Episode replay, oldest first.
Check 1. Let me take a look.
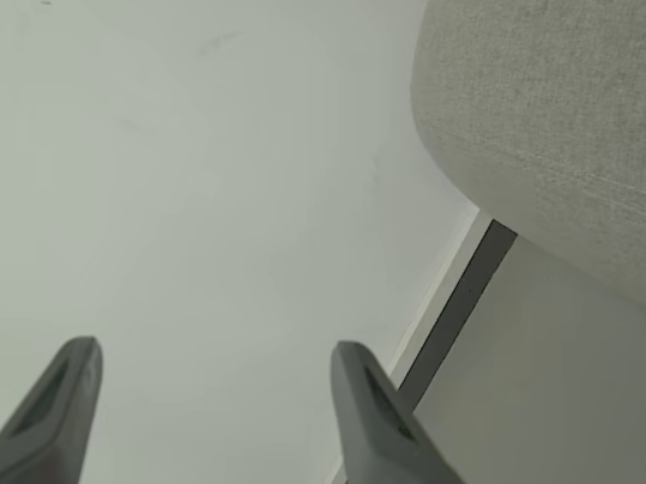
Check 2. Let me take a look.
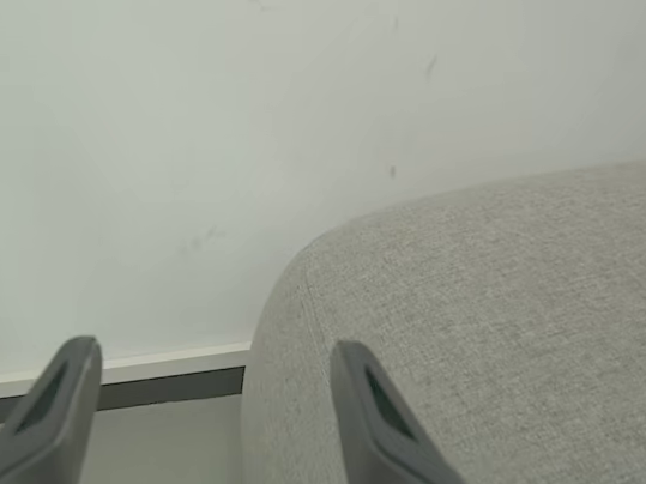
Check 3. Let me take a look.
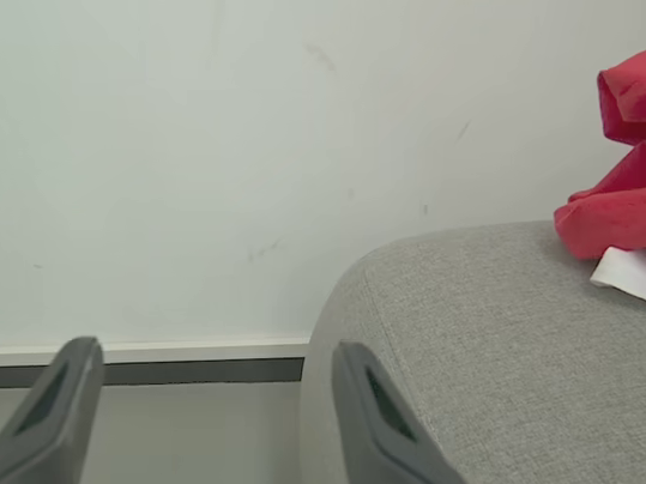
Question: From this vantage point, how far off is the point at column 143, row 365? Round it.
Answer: 79 centimeters.

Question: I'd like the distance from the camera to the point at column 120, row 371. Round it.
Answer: 79 centimeters.

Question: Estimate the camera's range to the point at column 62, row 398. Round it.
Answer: 9 centimeters.

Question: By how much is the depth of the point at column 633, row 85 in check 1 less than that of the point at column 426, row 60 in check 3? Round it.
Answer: 43 centimeters.

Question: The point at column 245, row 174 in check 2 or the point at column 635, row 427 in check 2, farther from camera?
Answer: The point at column 245, row 174 in check 2.

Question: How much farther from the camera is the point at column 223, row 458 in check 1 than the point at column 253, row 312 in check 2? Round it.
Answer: 16 centimeters.

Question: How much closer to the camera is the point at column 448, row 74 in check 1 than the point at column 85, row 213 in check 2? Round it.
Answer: 17 centimeters.

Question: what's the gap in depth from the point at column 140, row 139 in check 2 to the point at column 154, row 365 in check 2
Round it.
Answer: 11 centimeters.

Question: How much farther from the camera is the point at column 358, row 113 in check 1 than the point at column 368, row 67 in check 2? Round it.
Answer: 14 centimeters.

